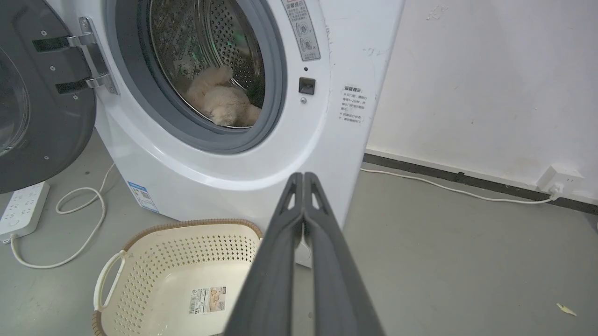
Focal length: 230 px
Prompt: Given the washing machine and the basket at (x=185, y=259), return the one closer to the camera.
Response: The washing machine.

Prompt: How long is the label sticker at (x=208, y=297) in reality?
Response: About 87 mm.

